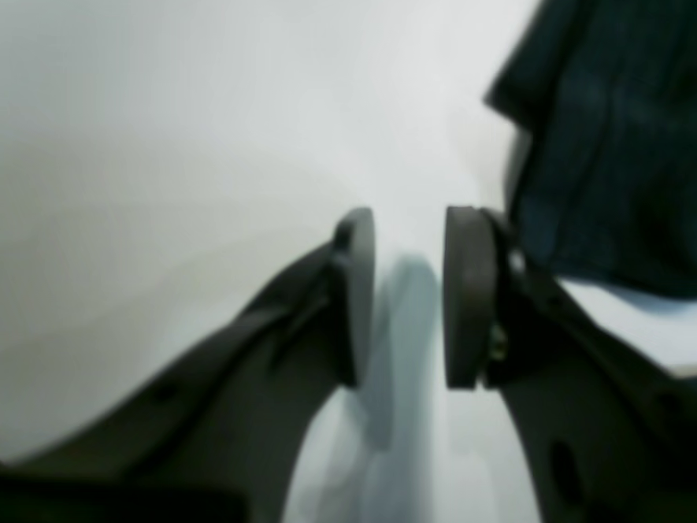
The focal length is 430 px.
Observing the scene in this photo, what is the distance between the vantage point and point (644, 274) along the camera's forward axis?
0.121 metres

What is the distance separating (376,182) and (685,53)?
0.106 m

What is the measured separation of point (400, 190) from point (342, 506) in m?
0.101

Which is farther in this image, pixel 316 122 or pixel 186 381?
pixel 316 122

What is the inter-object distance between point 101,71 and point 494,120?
11.5 cm

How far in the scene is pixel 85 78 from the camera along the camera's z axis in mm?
133

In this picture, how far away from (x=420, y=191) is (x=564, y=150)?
4.6 cm

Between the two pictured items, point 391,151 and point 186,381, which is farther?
point 391,151

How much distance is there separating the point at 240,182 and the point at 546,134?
0.303ft

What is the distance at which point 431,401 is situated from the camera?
131 mm

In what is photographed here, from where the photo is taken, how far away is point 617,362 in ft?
0.197

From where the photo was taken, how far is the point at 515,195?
0.415ft

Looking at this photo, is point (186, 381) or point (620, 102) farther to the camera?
point (620, 102)

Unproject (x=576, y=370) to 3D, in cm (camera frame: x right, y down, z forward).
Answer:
(3.7, 1.8, 6.5)

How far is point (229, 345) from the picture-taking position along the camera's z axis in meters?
0.072

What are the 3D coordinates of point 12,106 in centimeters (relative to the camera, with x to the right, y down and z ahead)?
(-9.3, -4.4, 13.5)

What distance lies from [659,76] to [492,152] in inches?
2.29

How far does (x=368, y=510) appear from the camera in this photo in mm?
136

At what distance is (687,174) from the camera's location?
0.388ft

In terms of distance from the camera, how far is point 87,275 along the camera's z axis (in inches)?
5.41

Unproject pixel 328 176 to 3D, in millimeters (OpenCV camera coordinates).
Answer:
(-5, -26, 130)
